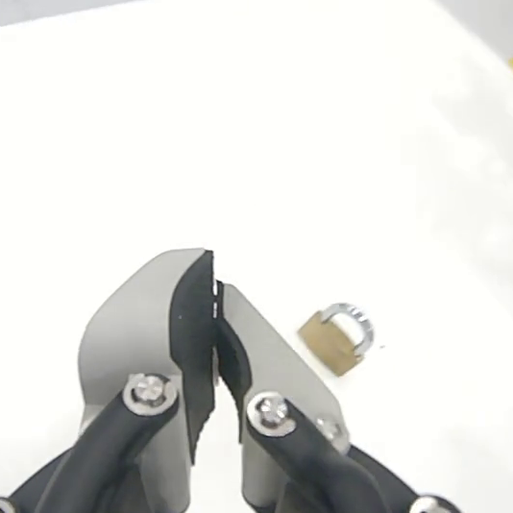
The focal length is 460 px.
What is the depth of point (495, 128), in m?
0.523
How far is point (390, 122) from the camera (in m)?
0.483
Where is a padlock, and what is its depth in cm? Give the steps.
Location: (338, 340)
Endpoints: (316, 311), (363, 358)
Apparent size = √((363 − 316)² + (358 − 311)²) = 66 px
Physical size ≈ 4.3 cm
Distance from the camera = focal length × physical size ÷ apparent size = 460 × 4.3 ÷ 66 = 30.0 cm
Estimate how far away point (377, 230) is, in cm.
40.8
